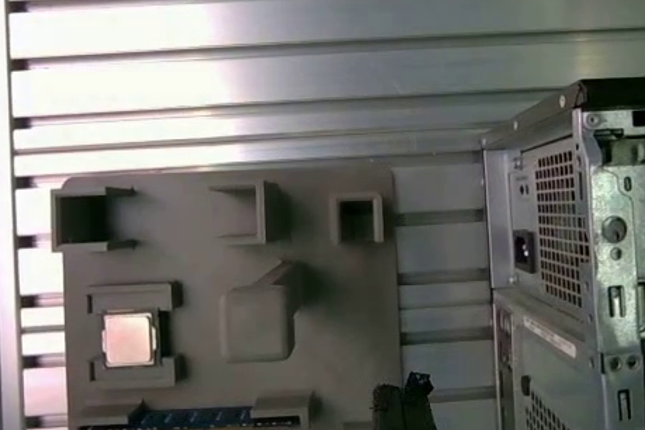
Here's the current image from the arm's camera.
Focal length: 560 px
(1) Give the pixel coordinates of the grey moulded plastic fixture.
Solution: column 325, row 297
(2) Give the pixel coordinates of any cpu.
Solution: column 131, row 339
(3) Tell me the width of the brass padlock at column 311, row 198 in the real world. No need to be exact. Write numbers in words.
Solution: Brass padlock not visible.
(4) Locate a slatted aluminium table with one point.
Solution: column 339, row 14
